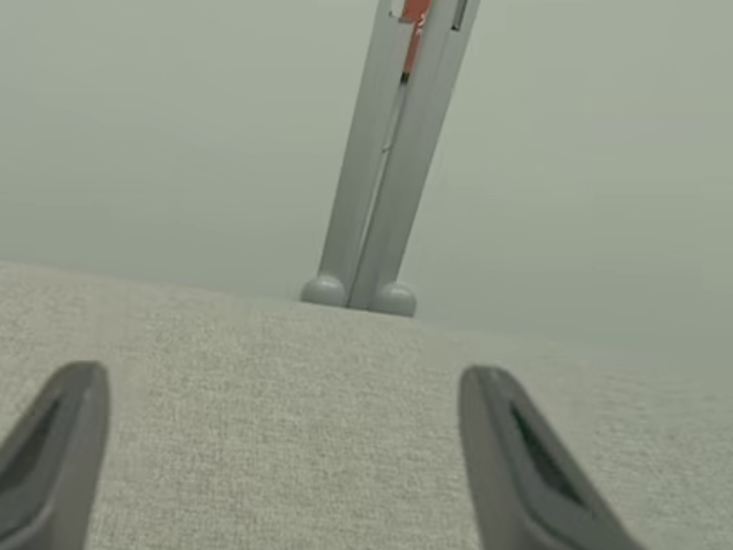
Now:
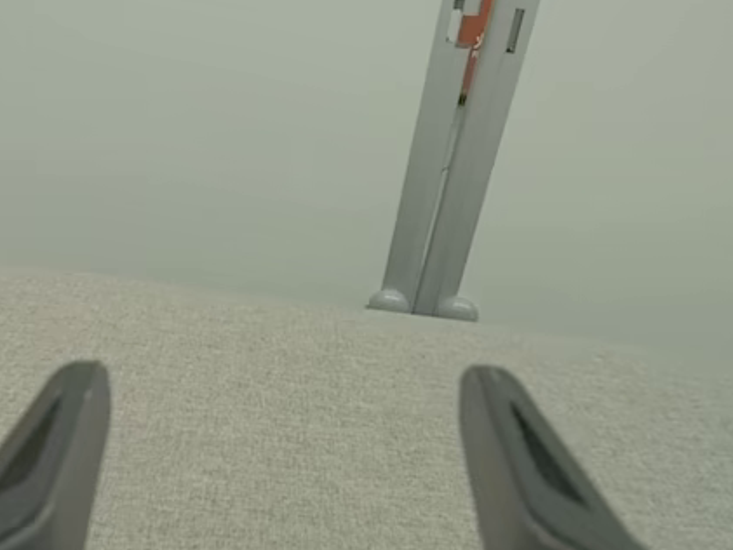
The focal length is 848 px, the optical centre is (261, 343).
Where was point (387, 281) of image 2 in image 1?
[323, 265]
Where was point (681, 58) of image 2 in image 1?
[629, 42]
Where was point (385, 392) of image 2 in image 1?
[313, 401]
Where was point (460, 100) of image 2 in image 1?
[402, 77]
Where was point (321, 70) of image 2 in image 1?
[256, 41]
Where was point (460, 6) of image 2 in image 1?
out of view
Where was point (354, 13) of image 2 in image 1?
out of view
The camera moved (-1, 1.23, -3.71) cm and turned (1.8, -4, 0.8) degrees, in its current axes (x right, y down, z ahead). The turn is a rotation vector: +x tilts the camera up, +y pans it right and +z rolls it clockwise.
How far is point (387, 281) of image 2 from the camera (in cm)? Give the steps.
Same point in image 1: (323, 265)
Lens distortion: small
Corrected for the turn = (323, 265) rotated by (-1.8, 4, -0.8) degrees = (382, 290)
Parallax in y = 290 - 281 = 9 px, too small to triangulate
Estimated depth ≈ 79.9 cm
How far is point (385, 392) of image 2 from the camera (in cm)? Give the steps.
Same point in image 1: (313, 401)
Lens distortion: small
Corrected for the turn = (313, 401) rotated by (-1.8, 4, -0.8) degrees = (374, 427)
Parallax in y = 427 - 392 = 35 px
Pixels from centre = 427 - 343 = 84 px
Depth = (focal length · move down - pixels from centre · move ahead) / parallax = (848 · 1.23 - 84 · (-3.71)) / 35 = (1043.04 - (-311.64)) / 35 = 1354.68 / 35 = 38.7 cm
